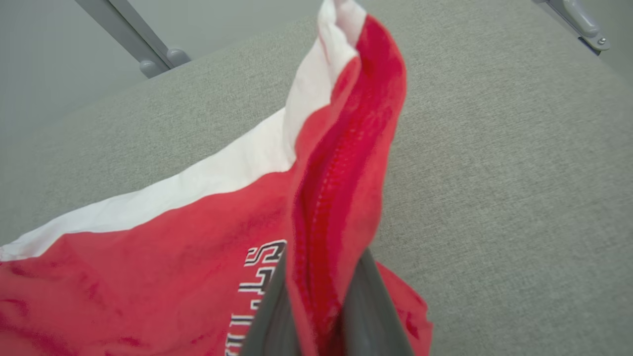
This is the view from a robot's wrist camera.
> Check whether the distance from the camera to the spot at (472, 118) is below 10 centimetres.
no
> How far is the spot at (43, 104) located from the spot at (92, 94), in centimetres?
12.5 centimetres
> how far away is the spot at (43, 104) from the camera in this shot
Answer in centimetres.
55.3 centimetres
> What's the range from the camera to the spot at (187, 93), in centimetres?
25.4 centimetres
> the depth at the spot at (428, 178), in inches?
6.8 inches
